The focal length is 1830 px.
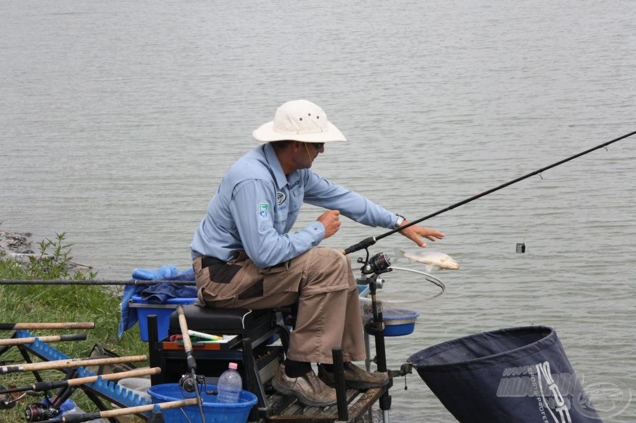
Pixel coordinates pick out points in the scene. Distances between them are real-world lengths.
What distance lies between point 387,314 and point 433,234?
0.45 meters

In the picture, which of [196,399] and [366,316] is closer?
[196,399]

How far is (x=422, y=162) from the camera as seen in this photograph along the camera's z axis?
21469 millimetres

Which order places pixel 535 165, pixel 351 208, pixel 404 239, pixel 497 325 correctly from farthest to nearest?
pixel 535 165, pixel 404 239, pixel 497 325, pixel 351 208

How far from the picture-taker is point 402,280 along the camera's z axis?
46.9ft

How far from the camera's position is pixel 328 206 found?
885cm

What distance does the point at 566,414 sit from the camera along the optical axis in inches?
287

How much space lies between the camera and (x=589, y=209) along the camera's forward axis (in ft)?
57.0

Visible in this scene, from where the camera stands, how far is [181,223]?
62.5ft

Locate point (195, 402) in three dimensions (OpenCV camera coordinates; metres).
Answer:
(-0.43, 0.67, 6.37)

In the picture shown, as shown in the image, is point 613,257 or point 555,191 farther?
point 555,191

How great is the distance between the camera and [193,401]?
6402 mm

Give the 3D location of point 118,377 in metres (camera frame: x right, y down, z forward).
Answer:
(-0.74, 0.62, 6.79)

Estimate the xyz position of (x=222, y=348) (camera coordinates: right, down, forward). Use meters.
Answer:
(-0.37, 0.53, 7.07)

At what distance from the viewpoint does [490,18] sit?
39.4 m

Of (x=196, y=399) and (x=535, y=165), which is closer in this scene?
(x=196, y=399)

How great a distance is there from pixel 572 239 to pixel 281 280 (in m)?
9.09

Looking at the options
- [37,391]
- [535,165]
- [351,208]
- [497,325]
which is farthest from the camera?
[535,165]

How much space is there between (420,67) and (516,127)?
8.22 m

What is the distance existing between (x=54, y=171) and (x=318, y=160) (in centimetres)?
399

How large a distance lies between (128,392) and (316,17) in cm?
3608

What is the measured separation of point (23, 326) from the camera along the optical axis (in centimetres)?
770

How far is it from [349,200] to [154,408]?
8.82 ft
